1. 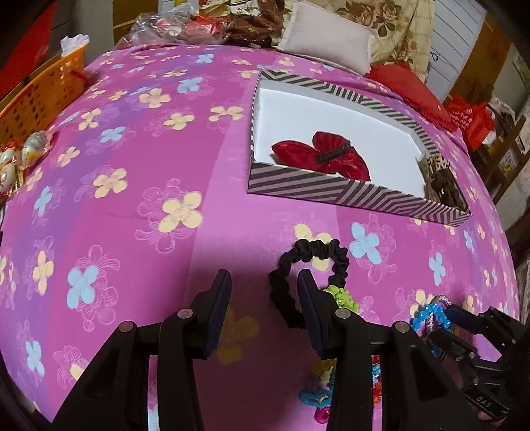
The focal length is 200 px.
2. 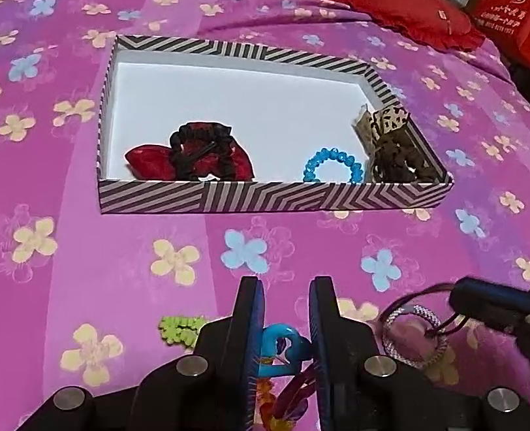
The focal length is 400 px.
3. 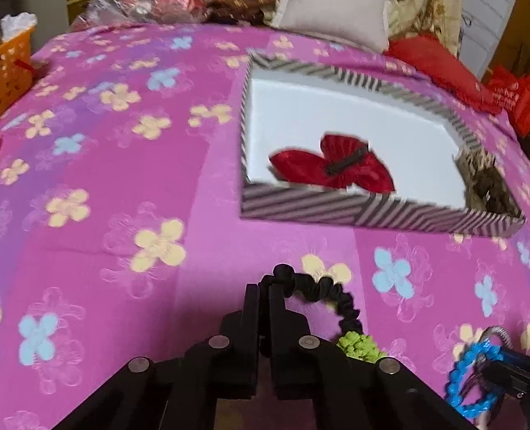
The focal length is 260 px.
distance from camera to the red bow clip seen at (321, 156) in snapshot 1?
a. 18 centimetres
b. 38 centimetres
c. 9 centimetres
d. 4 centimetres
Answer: a
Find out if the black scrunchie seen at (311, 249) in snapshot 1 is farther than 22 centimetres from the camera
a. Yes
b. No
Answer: b
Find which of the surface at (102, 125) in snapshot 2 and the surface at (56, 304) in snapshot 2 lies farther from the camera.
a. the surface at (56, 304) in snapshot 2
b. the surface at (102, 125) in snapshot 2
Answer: b
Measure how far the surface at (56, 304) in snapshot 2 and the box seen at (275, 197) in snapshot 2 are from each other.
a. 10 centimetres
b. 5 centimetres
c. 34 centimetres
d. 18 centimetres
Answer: d
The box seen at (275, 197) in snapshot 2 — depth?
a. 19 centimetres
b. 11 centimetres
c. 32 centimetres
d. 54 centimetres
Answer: c
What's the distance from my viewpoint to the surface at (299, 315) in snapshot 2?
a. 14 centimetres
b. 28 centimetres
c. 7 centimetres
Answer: b
